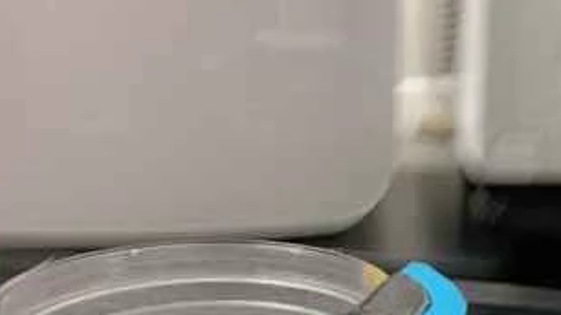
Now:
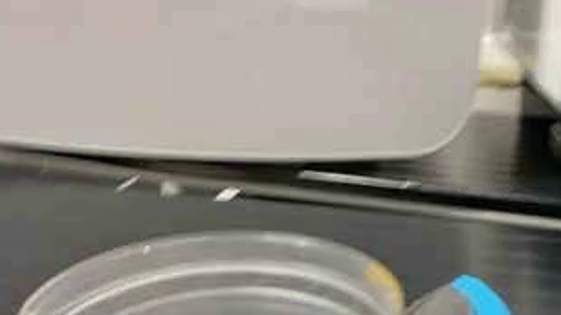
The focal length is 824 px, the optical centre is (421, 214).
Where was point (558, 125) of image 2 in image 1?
[478, 191]
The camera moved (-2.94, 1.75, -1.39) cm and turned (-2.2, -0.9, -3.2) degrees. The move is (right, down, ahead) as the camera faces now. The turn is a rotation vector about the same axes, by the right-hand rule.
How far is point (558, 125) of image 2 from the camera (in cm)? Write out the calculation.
In image 1: (478, 191)
Lens distortion: small
With the camera's turn undone = (478, 191) rotated by (2.2, 0.9, 3.2) degrees = (493, 163)
Parallax in x = 493 - 558 = -65 px
Pixels from centre = 493 - 421 = 72 px
Depth = (focal length · move right - pixels from centre · move ahead) / parallax = (824 · (-2.94) - 72 · (-1.39)) / (-65) = (-2422.56 - (-100.08)) / (-65) = -2322.48 / (-65) = 35.7 cm
